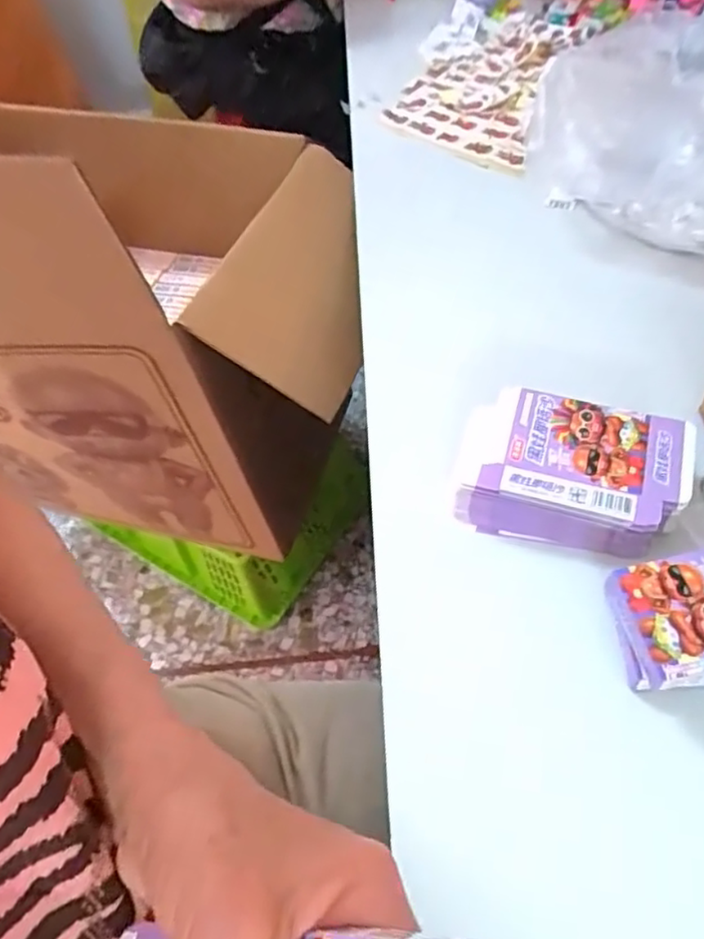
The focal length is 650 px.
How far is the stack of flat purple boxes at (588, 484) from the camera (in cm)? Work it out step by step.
Edge pixels: (461, 448), (692, 495)
Actual span ≈ 16.2 cm
Apparent span = √((692 − 461)² + (495 − 448)²) = 236 px
Distance = focal length × actual span ÷ apparent span = 650 × 16.2 ÷ 236 = 44.6 cm
